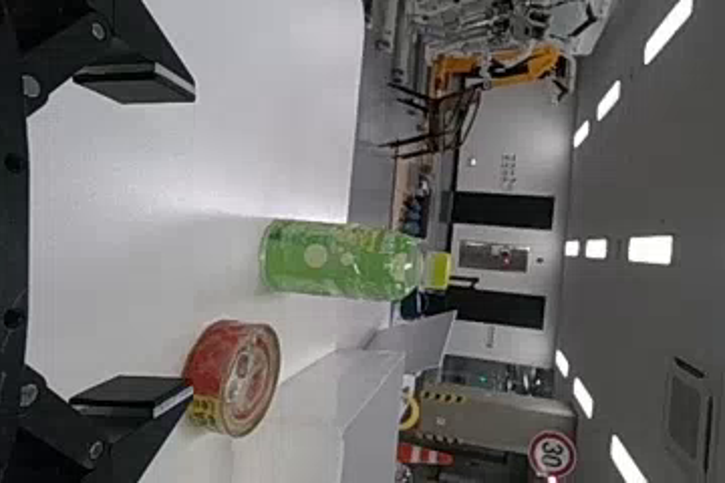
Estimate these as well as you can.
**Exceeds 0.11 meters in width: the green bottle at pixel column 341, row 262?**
no

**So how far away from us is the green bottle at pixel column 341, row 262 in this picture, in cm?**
~34.2 centimeters

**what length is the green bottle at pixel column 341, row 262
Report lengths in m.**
~0.133 meters

